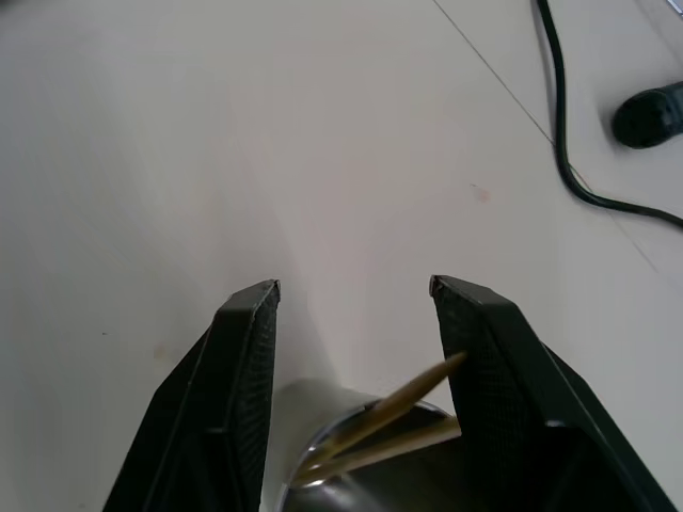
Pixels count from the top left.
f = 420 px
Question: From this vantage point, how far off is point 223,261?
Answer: 7.7 inches

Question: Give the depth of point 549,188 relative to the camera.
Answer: 10.1 inches

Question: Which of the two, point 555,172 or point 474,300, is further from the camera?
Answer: point 555,172

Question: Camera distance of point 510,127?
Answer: 10.1 inches

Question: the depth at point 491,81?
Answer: 10.2 inches

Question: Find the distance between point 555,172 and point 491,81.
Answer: 2.7 inches

